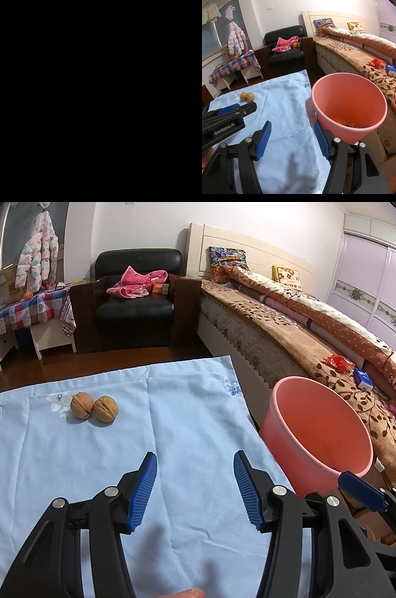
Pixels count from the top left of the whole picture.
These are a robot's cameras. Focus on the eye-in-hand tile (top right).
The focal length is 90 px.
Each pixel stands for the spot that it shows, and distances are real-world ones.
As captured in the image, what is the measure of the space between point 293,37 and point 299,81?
58.09 inches

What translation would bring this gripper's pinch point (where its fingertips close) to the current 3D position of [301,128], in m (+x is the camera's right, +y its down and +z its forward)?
(0.015, 0.033, 0.071)

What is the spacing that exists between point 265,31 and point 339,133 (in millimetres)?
2146

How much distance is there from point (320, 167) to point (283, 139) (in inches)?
4.06

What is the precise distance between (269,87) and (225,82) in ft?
6.033

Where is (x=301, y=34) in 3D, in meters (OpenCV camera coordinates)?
(0.065, -1.205, 1.482)

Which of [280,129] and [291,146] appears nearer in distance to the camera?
[291,146]

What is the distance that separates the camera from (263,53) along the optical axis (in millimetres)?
1213

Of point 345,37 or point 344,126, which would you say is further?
point 345,37

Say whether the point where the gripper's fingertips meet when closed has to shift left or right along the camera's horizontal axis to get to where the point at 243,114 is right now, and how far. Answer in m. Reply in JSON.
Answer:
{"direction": "left", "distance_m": 0.077}

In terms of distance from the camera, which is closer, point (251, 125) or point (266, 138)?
point (266, 138)

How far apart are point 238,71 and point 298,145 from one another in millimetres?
2238

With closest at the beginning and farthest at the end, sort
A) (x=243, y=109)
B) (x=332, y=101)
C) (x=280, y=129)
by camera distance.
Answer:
(x=243, y=109), (x=280, y=129), (x=332, y=101)

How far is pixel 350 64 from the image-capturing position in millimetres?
478

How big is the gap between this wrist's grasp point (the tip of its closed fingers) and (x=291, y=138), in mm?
80

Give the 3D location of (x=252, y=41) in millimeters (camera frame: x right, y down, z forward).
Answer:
(-977, -1216, 1545)

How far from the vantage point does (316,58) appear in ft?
4.331

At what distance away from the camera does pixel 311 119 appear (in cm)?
21.3

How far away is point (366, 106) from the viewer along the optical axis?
26.4 cm

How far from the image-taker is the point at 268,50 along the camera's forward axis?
1.315 metres

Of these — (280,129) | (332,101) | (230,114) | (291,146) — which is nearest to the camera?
(230,114)

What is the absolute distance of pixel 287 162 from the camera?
148mm

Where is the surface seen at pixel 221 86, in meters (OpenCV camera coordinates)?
(-1.723, -0.255, 1.521)

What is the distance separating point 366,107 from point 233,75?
7.777ft

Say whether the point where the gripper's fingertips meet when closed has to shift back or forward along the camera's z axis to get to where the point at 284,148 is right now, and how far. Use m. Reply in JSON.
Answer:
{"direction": "forward", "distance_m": 0.044}

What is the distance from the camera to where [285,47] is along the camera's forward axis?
1360 mm

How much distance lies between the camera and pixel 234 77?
179.6cm
